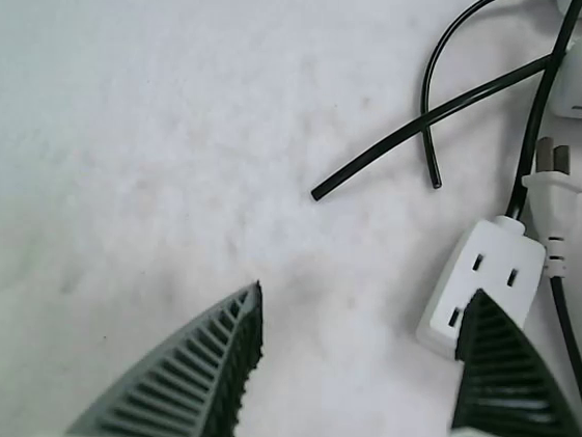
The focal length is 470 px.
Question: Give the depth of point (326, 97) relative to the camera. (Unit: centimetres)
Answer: 18.4 cm

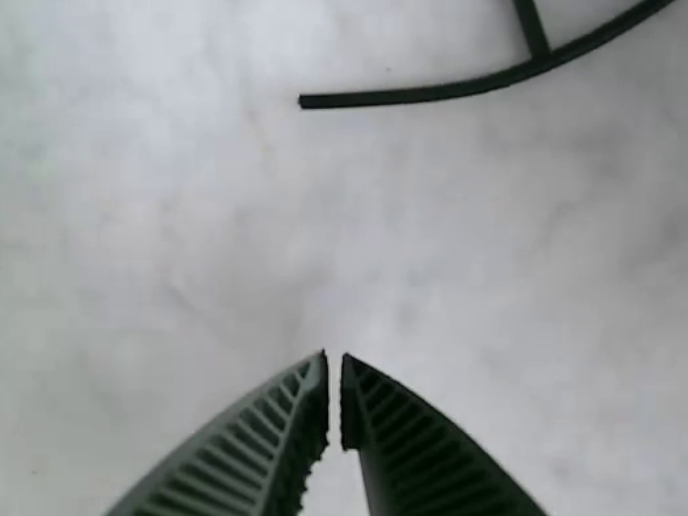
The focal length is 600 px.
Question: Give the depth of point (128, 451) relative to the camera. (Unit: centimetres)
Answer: 13.1 cm

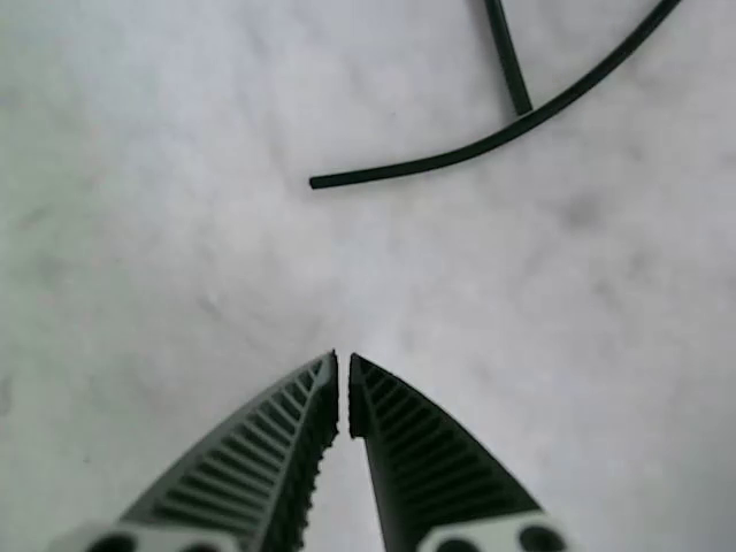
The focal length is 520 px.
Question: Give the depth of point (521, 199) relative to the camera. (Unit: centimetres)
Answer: 11.1 cm

